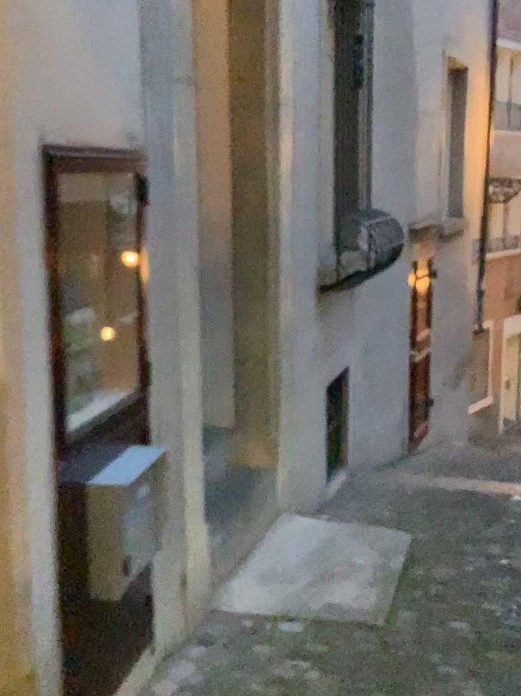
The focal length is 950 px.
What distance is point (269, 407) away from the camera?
474 cm

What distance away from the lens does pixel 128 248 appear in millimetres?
2804

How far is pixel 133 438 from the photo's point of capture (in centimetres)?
269

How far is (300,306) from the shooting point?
15.9 feet

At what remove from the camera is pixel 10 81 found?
76.5 inches

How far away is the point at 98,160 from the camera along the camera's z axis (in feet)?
7.77

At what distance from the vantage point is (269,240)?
14.7ft

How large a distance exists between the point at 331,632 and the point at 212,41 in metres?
2.45

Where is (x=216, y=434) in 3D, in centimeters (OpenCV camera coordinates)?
(-19, 38, 420)

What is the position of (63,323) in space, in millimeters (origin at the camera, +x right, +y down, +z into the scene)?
(-509, -62, 2460)

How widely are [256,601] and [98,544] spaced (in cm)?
128

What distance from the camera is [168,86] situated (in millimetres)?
2927

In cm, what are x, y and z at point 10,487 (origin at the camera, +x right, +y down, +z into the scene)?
(-54, 30, 208)

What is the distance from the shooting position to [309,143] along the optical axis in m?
4.82

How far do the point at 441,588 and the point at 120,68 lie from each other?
2481 millimetres
